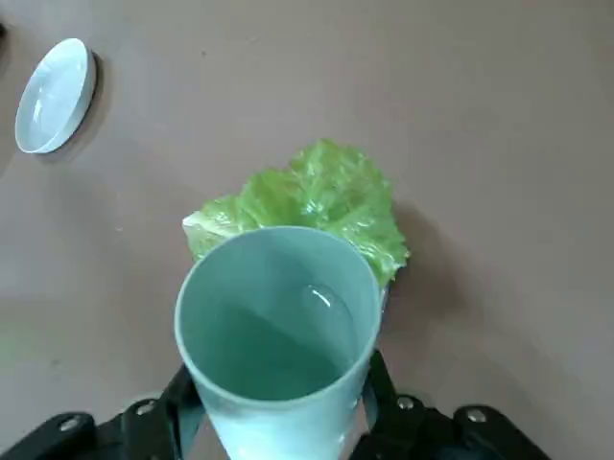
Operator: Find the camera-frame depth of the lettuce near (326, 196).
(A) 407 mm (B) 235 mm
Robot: (B) 235 mm
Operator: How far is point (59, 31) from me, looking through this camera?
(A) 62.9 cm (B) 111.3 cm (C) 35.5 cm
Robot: (A) 62.9 cm
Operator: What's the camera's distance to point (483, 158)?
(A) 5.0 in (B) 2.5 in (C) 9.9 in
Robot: (C) 9.9 in
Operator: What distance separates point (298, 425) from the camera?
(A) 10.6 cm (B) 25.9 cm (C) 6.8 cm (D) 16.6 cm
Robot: (A) 10.6 cm
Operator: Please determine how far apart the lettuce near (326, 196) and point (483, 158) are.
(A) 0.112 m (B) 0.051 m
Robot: (A) 0.112 m
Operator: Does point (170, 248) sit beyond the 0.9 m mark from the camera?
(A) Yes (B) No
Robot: (B) No
